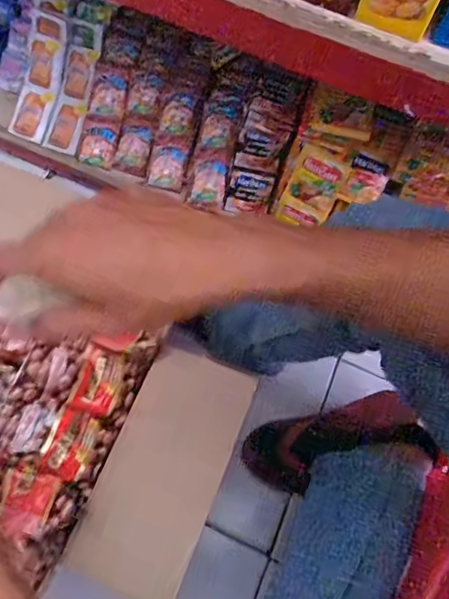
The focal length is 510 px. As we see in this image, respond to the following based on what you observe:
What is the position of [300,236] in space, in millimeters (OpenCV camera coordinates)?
(41, -36, 273)

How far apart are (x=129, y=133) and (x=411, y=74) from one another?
51.7 cm

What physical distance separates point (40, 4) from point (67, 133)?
20.4 centimetres

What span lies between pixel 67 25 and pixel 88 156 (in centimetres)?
21.0

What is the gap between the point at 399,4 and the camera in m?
0.36

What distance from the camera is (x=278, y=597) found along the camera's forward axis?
0.55 metres

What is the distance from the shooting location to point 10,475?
1.707 ft

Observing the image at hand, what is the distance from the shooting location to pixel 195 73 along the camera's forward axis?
0.77 metres

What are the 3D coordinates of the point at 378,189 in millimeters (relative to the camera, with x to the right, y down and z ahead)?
(221, -162, 714)

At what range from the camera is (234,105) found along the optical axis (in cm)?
74.7

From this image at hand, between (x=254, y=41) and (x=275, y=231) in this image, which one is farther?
(x=254, y=41)

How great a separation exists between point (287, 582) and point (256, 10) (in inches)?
21.98

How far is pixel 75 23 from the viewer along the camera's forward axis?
0.76m

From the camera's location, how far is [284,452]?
73.8 centimetres

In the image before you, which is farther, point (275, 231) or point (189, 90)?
point (189, 90)

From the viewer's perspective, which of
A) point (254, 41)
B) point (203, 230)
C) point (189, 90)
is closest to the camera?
point (203, 230)

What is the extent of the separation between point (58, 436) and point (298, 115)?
0.51 meters

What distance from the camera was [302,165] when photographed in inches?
27.66

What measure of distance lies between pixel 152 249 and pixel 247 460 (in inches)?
21.60

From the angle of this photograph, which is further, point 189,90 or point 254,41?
point 189,90

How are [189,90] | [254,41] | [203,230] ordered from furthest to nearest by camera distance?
[189,90]
[254,41]
[203,230]

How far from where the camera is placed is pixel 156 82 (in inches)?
30.67

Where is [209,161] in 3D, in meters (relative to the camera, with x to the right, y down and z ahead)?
(-0.026, -0.224, 0.789)
